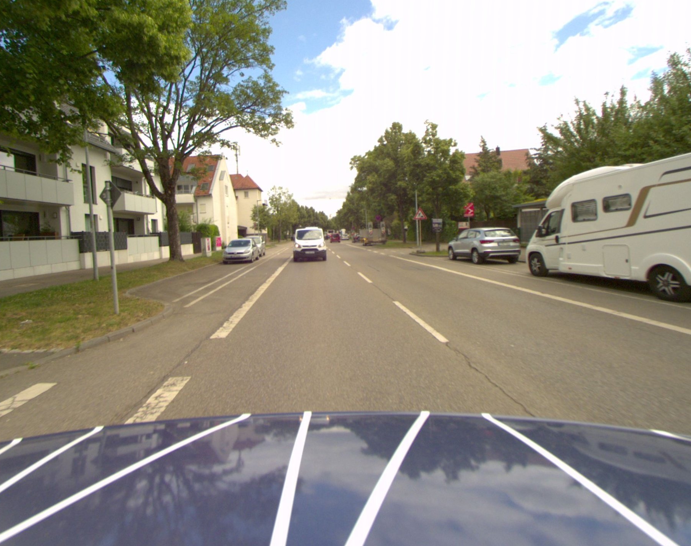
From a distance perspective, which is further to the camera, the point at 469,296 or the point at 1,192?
the point at 1,192

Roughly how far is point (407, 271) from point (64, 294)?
11.9m

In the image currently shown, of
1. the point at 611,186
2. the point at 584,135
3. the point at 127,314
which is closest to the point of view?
the point at 127,314

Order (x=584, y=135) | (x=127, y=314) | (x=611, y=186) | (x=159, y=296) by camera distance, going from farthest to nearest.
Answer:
(x=584, y=135) > (x=159, y=296) > (x=611, y=186) > (x=127, y=314)

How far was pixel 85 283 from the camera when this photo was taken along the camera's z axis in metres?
11.6

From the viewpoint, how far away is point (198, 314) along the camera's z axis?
7.48 m

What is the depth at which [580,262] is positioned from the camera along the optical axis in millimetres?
9558

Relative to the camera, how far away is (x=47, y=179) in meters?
15.2

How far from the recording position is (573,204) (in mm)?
9559

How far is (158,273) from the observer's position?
13841mm

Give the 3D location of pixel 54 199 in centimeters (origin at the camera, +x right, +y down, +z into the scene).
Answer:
(-1354, -335, 1444)

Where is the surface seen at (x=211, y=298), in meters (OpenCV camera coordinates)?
(-3.75, 0.70, 9.30)

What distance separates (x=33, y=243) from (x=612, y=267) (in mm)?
22116

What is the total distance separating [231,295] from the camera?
983cm

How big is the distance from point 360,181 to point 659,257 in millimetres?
47955

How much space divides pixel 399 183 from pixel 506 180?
30.0ft

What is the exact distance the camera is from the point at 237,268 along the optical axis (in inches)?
704

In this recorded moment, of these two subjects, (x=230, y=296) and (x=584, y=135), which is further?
(x=584, y=135)

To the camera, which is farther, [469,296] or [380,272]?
[380,272]

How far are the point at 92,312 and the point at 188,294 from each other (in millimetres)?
2843

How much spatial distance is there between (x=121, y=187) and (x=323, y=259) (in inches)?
594

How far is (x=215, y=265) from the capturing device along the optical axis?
740 inches

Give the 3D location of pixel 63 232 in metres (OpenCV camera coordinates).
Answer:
(-14.17, -1.95, 15.77)
